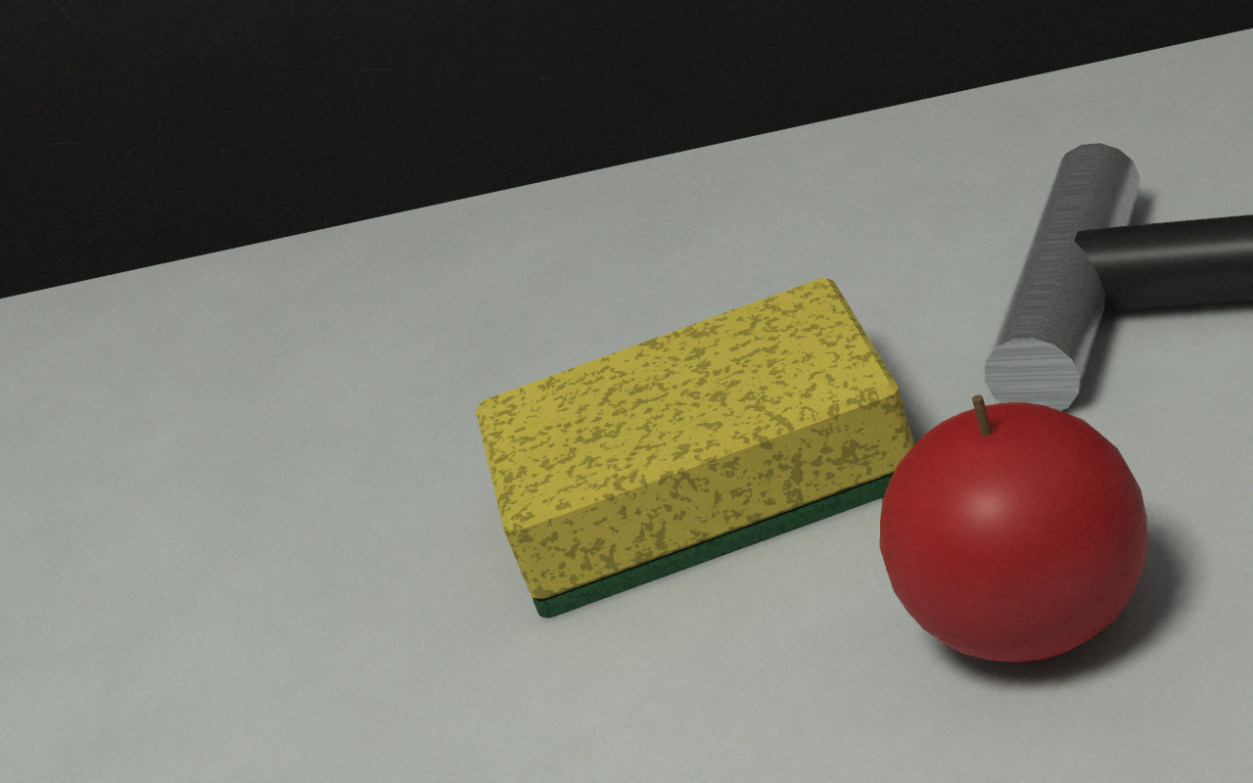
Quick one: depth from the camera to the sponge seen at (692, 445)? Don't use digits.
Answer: Five hundred eighty millimetres
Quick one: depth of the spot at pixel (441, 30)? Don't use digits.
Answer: One thousand seven millimetres
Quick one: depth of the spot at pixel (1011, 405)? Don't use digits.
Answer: Five hundred ten millimetres
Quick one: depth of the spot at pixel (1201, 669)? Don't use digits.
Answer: Four hundred ninety-six millimetres
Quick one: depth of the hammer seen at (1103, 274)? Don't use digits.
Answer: Six hundred eighteen millimetres
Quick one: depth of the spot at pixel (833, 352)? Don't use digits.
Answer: Five hundred ninety-eight millimetres
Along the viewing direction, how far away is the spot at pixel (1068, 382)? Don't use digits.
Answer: Five hundred ninety-one millimetres
